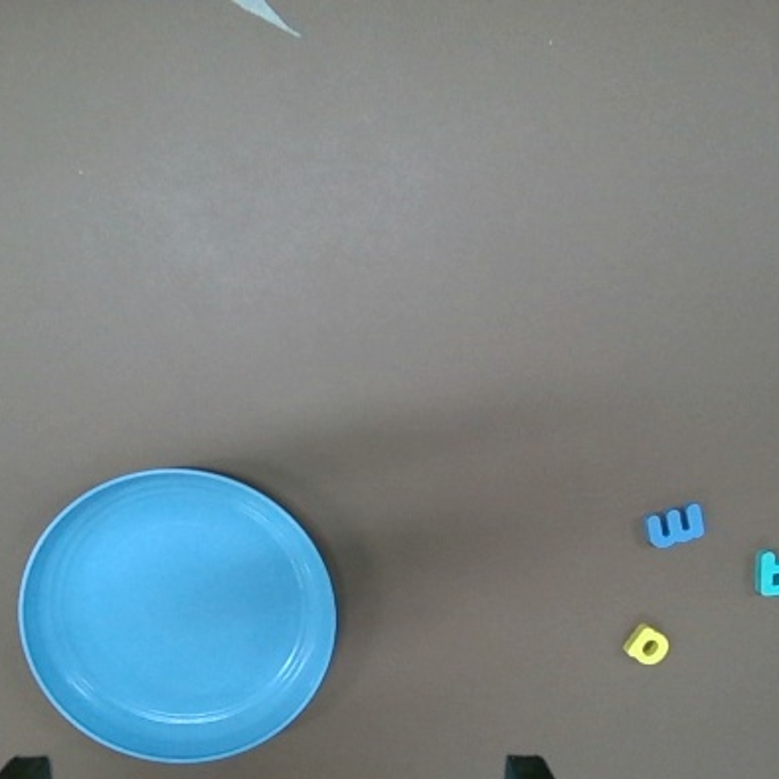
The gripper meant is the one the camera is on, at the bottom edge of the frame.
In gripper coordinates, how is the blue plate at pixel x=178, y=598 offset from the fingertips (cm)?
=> 9 centimetres left, 4 centimetres down, 33 centimetres forward
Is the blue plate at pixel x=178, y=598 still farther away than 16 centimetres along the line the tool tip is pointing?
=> Yes
